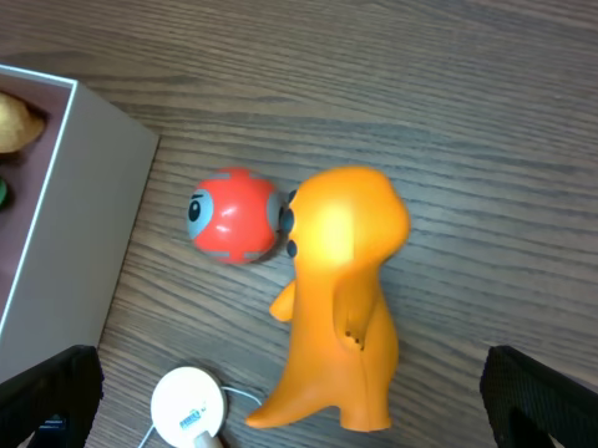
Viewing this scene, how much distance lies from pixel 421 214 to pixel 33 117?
289 millimetres

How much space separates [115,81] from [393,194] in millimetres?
233

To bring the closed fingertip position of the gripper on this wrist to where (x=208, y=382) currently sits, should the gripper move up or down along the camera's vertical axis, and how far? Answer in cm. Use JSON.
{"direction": "down", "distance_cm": 6.9}

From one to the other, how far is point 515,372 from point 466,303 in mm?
182

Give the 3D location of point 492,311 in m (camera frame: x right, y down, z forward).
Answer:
(0.118, 0.054, 0.251)

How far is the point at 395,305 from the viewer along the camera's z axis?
10.19 inches

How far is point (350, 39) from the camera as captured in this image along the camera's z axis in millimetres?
285

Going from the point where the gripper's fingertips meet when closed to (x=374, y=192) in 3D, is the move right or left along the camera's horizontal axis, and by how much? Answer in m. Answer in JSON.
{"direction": "right", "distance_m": 0.043}

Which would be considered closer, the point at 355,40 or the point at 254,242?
the point at 254,242

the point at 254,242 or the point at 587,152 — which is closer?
the point at 254,242

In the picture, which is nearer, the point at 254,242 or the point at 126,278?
the point at 254,242

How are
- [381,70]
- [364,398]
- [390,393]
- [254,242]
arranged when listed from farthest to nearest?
[381,70] > [390,393] > [254,242] > [364,398]

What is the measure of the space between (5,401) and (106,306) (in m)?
0.229

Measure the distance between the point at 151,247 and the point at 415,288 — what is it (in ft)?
0.602

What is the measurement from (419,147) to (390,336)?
0.418ft

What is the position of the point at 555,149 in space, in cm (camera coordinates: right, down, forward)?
(16.0, -4.7, 25.7)

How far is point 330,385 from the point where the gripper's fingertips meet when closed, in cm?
11.9

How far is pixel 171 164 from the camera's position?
0.292 meters

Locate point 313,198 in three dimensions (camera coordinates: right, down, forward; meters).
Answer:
(0.007, -0.014, 0.215)

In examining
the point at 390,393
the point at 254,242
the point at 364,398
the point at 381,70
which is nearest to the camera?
the point at 364,398

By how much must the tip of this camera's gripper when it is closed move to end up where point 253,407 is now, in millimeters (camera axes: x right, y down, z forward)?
(-26, 86, 168)

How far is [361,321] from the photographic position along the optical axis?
19.2cm

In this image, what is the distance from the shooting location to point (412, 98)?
0.897ft

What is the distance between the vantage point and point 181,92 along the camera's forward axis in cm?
29.8

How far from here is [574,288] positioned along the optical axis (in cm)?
24.6

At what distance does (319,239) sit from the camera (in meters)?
0.209

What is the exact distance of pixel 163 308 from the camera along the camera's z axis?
28.0cm
